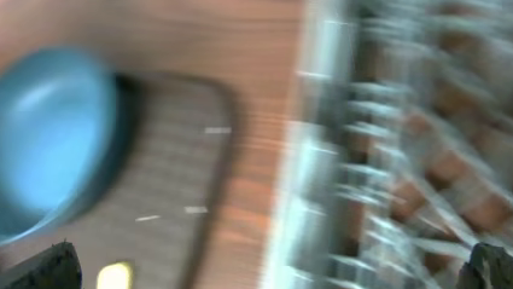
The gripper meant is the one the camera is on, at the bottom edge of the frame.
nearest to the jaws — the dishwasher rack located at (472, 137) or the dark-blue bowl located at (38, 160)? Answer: the dishwasher rack
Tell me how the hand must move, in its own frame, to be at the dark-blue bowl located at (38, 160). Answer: 25.1 cm left, 13.1 cm down, 30.0 cm forward
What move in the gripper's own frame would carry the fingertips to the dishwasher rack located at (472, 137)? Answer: 14.5 cm right, 4.6 cm down, 18.0 cm forward
